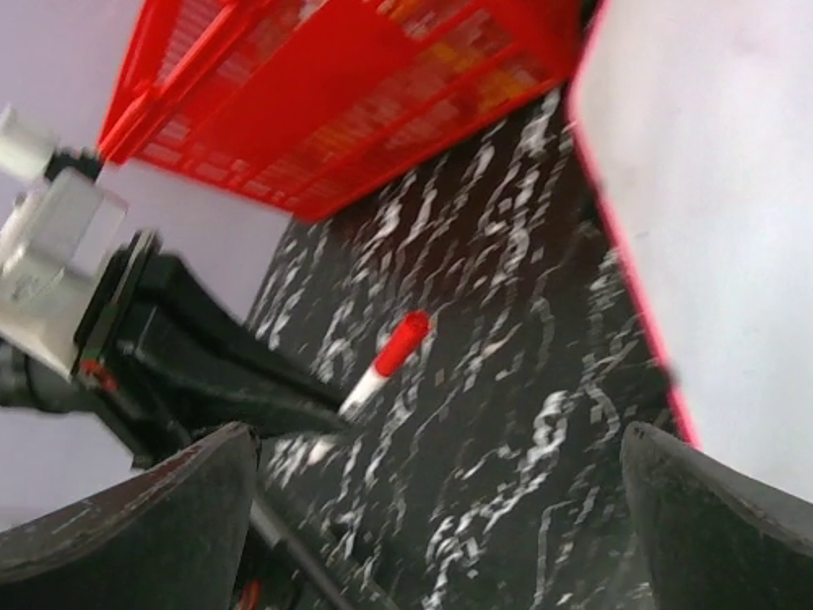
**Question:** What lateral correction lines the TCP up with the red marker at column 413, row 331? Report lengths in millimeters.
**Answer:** left 13

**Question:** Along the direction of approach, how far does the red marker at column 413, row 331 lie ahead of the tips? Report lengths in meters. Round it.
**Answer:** 0.10

